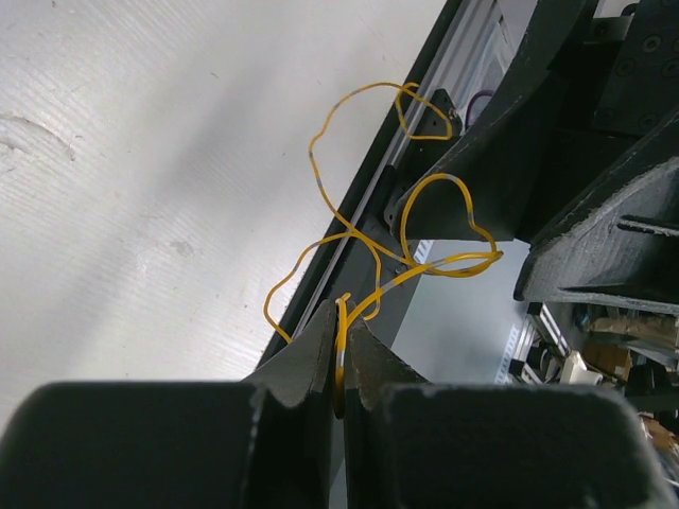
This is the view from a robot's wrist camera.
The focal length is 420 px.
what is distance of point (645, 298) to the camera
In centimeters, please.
Approximately 13.7 cm.

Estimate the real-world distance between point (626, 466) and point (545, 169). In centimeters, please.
It's about 17.7 cm.

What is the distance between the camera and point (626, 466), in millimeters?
29 mm or so.

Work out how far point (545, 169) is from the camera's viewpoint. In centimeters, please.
Roughly 18.3 cm.

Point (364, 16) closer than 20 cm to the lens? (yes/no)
No.

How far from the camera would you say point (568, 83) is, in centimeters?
I'd estimate 16.8 cm.

